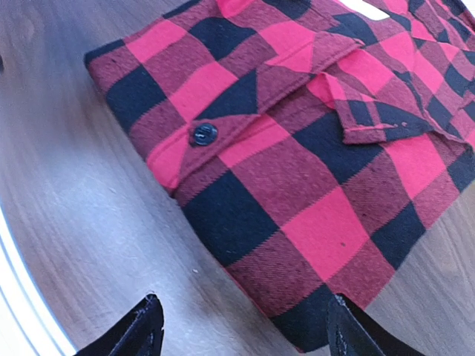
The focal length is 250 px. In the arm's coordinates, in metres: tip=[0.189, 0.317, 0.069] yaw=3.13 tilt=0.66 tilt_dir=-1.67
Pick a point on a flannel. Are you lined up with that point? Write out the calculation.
Flannel: pixel (306, 126)
Spot straight below the gripper: (240, 292)
Gap right in the picture ≈ 0.038 m
Gap up in the picture ≈ 0.091 m
Picture right, in the arm's axes = (cos(yaw), sin(yaw)) = (cos(3.13), sin(3.13)) = (-1.000, 0.012)
Picture up, in the arm's axes = (-sin(yaw), cos(yaw)) = (-0.012, -1.000)
Move = gap right * picture right + gap up * picture up = 0.038 * (-1.000, 0.012) + 0.091 * (-0.012, -1.000) = (-0.039, -0.091) m
Target = tip + move = (0.189, 0.317) + (-0.039, -0.091) = (0.150, 0.226) m
Length of the move = sqrt((-0.039)^2 + (-0.091)^2) = 0.099 m
Lined up (within 0.02 m)? 0.099 >= 0.02, so no
